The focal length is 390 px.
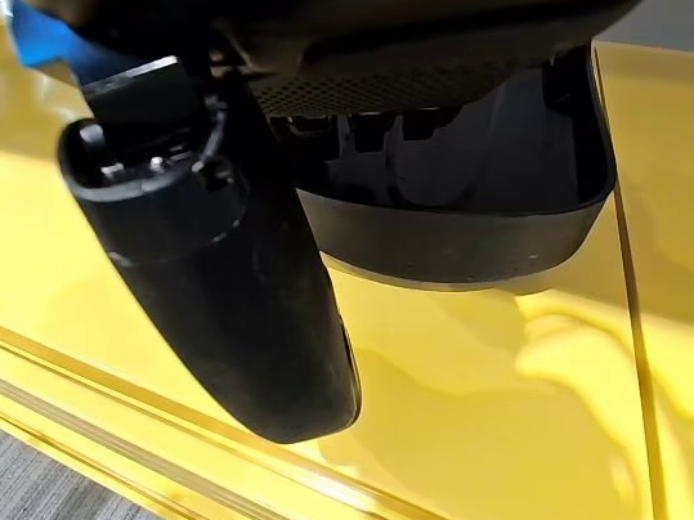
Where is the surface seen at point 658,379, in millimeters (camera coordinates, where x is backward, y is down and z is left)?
(-162, 48, -125)

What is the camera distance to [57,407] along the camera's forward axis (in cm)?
15.0

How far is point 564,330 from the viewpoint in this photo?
0.178 meters

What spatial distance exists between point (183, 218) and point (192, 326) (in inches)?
0.83

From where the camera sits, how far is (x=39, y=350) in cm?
16.7

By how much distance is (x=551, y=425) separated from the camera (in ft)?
0.480

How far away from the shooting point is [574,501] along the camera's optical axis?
0.128 m

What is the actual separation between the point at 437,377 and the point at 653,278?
130 millimetres

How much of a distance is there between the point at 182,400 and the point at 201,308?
103mm

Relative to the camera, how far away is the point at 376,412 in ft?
0.486

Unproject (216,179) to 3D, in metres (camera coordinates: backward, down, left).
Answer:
(-0.059, -0.013, 0.020)

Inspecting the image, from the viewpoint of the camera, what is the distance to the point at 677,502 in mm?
129

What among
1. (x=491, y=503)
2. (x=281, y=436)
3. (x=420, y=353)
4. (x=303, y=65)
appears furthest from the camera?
(x=420, y=353)

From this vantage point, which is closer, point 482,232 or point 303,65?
point 303,65

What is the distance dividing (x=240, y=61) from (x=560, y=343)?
17.2cm

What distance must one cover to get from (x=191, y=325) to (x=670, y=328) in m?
0.204

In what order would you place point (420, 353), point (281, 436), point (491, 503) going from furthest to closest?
1. point (420, 353)
2. point (491, 503)
3. point (281, 436)

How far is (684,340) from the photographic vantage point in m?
0.174

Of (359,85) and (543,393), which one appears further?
(543,393)

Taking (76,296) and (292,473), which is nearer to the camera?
(292,473)

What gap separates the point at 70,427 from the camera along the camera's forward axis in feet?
0.488

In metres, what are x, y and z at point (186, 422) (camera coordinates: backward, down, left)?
(-0.144, 0.060, 0.060)

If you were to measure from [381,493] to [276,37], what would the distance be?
0.431 feet
